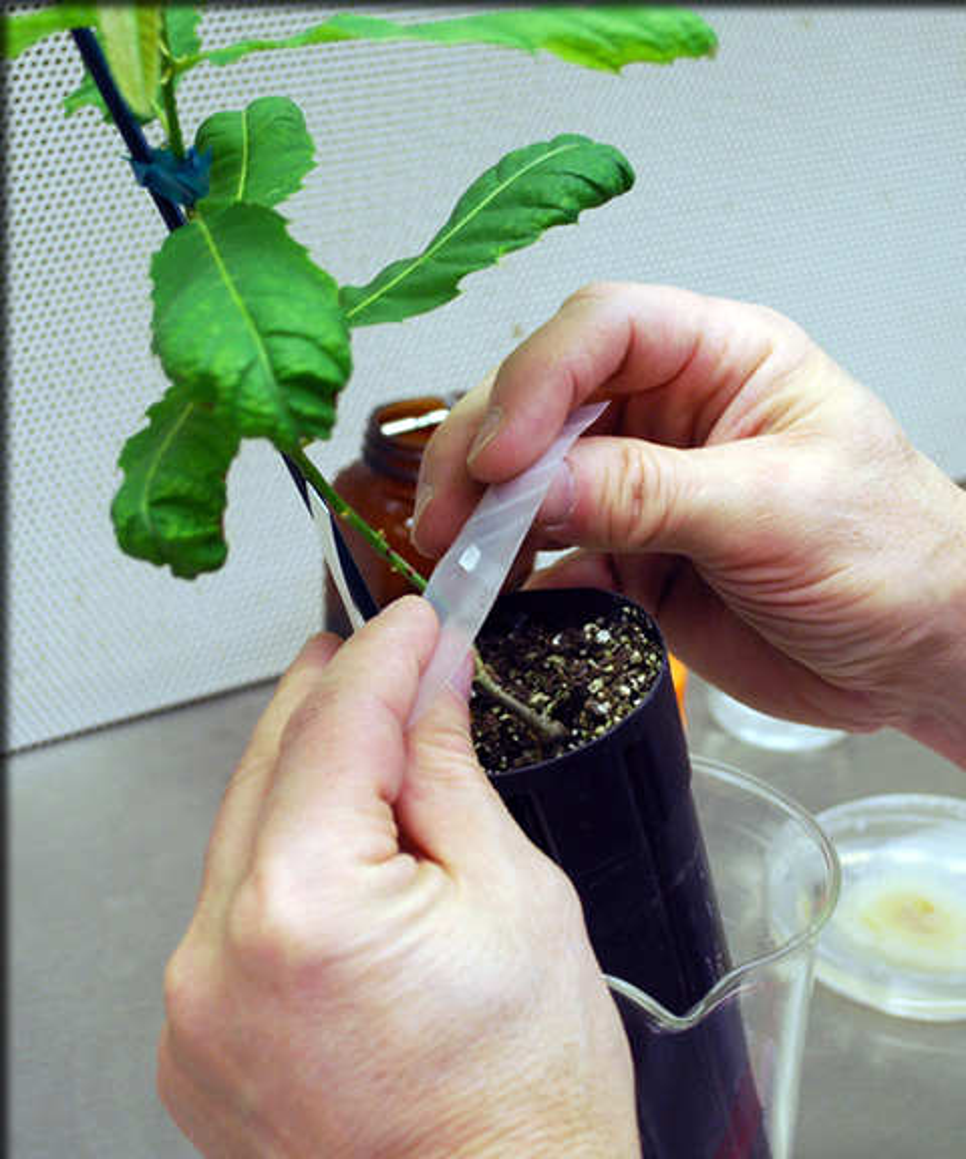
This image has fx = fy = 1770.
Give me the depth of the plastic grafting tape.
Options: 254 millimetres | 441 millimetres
441 millimetres
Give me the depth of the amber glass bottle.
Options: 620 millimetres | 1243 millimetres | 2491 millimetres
620 millimetres
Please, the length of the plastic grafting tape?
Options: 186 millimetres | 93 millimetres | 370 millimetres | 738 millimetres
93 millimetres
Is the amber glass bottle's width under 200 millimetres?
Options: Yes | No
Yes
